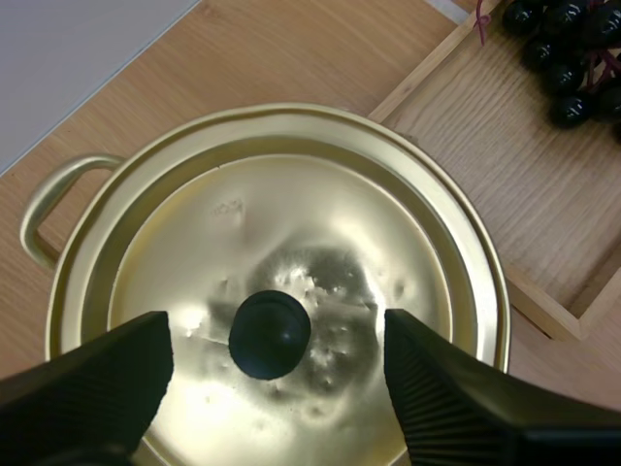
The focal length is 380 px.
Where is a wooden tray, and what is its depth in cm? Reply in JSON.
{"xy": [541, 183], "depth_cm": 21.8}
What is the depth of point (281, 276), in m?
0.142
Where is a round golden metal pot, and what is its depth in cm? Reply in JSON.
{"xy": [305, 201], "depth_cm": 14.7}
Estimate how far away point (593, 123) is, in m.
0.225
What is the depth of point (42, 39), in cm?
24.8
